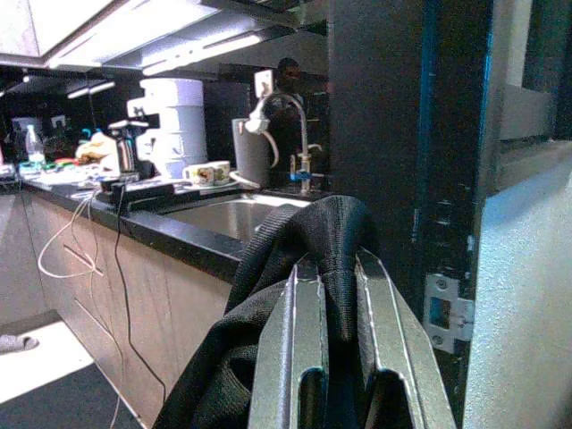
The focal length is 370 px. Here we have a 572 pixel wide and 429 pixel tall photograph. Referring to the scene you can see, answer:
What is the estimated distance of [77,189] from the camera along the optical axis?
1343 mm

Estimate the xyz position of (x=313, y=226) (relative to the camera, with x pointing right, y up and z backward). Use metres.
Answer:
(0.007, -0.003, -0.104)

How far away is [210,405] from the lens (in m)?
0.089

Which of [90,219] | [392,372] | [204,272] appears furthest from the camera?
[90,219]

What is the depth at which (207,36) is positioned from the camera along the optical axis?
1.277 metres

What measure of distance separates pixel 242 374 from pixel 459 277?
0.878 ft

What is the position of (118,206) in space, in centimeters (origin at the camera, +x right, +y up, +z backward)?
(-47.0, 2.3, -100.4)

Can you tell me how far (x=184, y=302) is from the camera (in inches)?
31.95

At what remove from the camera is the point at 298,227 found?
0.109m

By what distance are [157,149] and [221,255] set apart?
1.098 m

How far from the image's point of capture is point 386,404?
65mm

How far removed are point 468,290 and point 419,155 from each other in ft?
0.396

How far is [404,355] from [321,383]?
0.053ft

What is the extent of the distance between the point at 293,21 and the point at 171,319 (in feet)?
2.777

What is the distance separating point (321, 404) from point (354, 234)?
4.4 centimetres

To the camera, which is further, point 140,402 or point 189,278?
point 140,402

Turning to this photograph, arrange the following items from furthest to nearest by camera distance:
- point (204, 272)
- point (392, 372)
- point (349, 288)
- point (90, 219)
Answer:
1. point (90, 219)
2. point (204, 272)
3. point (349, 288)
4. point (392, 372)

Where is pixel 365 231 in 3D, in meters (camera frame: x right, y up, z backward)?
(0.021, -0.005, -0.104)

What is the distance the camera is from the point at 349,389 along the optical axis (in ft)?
0.257

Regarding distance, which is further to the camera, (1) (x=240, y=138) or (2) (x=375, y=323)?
(1) (x=240, y=138)

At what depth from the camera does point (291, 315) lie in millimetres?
76

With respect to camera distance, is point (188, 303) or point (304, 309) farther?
point (188, 303)

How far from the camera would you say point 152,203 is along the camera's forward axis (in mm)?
1041
